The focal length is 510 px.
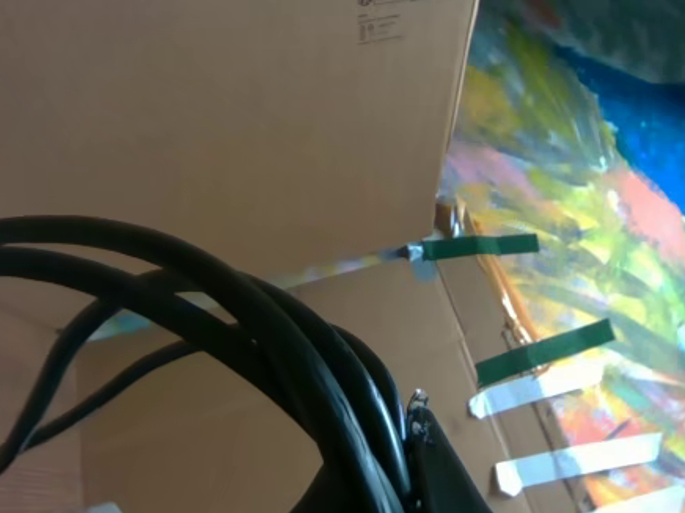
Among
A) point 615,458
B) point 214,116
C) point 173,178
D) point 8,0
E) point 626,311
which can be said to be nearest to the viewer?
point 8,0

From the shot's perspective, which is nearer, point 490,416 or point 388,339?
point 490,416

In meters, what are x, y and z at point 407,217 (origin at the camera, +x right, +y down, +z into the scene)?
(0.130, -0.078, 1.008)

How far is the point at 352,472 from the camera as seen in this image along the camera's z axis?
6.7cm

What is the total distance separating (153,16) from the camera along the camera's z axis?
0.523 metres

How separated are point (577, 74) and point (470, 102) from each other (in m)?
0.348

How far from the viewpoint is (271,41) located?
1.920 ft

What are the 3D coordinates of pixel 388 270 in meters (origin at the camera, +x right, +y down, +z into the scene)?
(0.104, 0.031, 1.129)

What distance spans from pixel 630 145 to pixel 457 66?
83.9 centimetres

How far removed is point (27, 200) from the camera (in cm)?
69.1

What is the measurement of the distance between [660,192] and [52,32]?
127.8 cm

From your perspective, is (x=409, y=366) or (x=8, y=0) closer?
(x=8, y=0)

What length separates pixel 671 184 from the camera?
1.208m

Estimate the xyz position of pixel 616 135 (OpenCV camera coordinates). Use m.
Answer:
(0.735, -0.326, 1.289)

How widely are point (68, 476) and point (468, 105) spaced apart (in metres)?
1.199

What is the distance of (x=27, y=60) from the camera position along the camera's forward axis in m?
0.529

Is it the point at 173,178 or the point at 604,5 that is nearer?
the point at 173,178

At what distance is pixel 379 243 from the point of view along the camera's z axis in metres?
1.073

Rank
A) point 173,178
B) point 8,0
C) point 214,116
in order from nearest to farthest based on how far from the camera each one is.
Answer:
1. point 8,0
2. point 214,116
3. point 173,178

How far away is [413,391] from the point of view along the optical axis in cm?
99.5

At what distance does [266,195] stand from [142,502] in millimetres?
587

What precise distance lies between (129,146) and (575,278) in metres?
0.921

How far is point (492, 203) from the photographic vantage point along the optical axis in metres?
1.204
